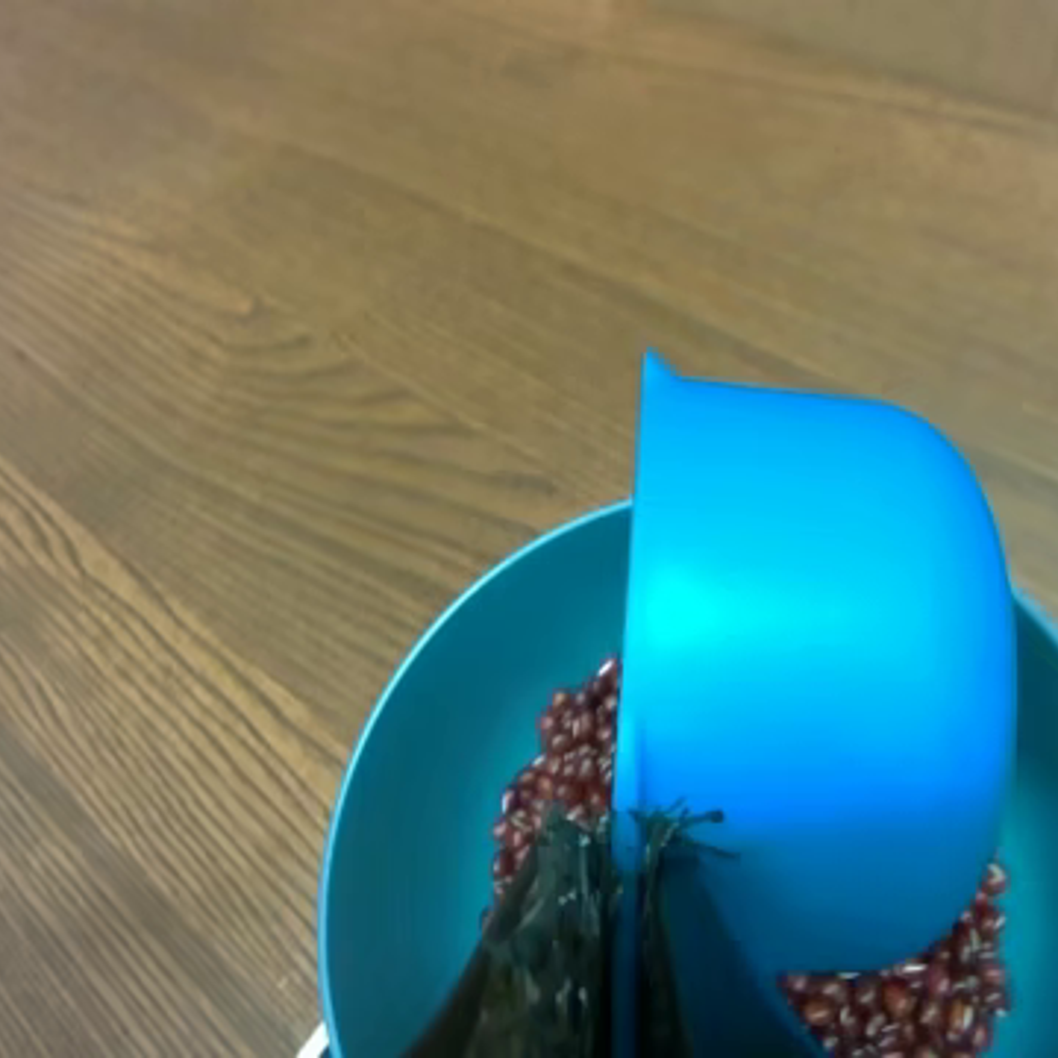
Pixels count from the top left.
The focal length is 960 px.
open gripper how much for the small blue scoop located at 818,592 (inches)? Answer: About 1.7 inches.
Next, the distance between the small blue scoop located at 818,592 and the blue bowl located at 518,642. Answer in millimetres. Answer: Straight line: 154 millimetres.
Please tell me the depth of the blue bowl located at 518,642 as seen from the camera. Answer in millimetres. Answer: Looks like 244 millimetres.
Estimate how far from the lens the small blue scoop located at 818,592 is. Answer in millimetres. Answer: Approximately 100 millimetres.
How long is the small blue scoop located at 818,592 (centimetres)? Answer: Probably 6.8 centimetres.
